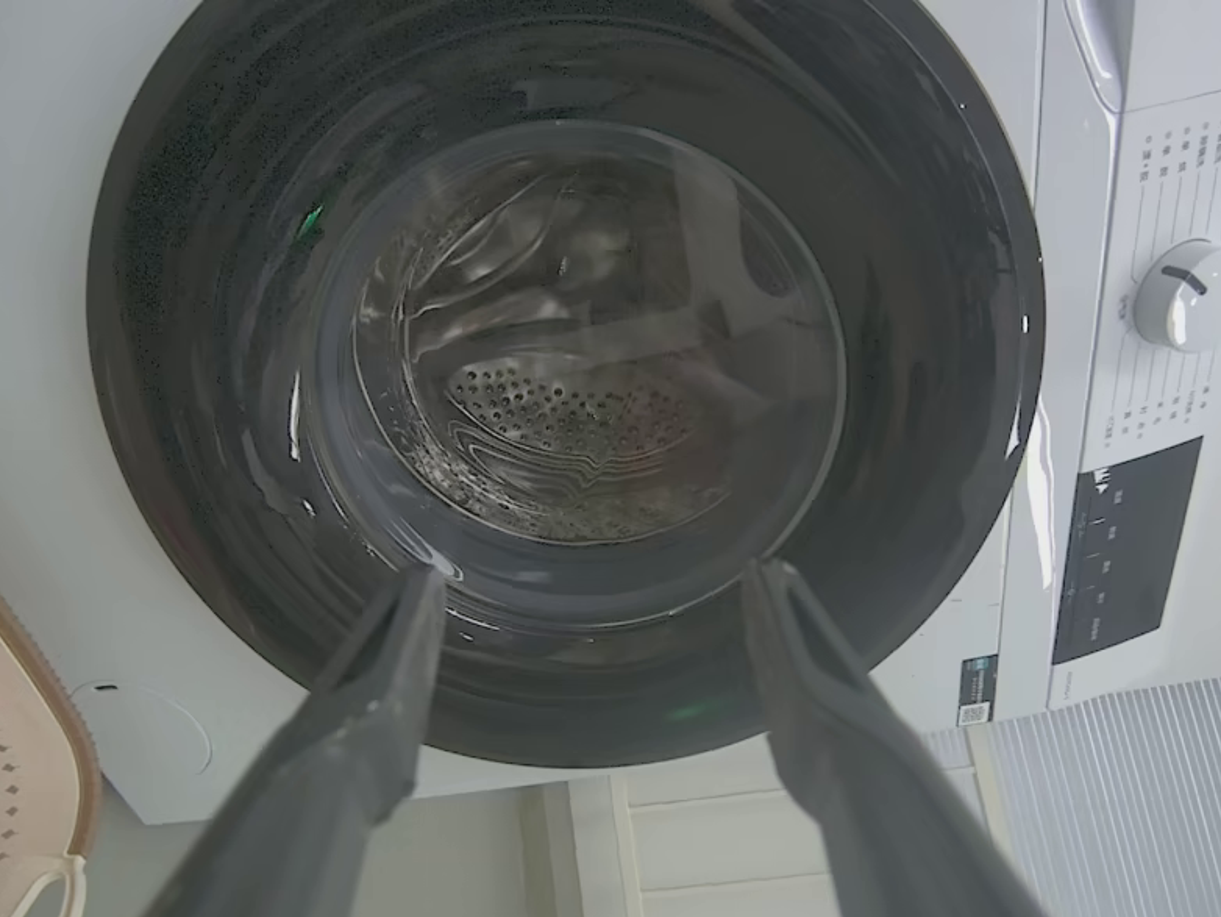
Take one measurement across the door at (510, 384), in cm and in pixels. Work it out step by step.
True span ~ 48.9 cm
Endpoints: (96, 384), (1037, 384)
Span in the image = 1037 - 96 = 941 px
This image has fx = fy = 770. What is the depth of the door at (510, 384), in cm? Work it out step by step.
Distance = focal length * true span / span in the image = 770 * 48.9 / 941 = 40.0 cm
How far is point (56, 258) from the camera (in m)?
0.401
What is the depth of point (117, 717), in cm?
59.4
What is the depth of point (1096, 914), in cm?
203.1
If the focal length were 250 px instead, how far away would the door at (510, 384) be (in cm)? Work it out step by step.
Distance = focal length * true span / span in the image = 250 * 48.9 / 941 = 13.0 cm
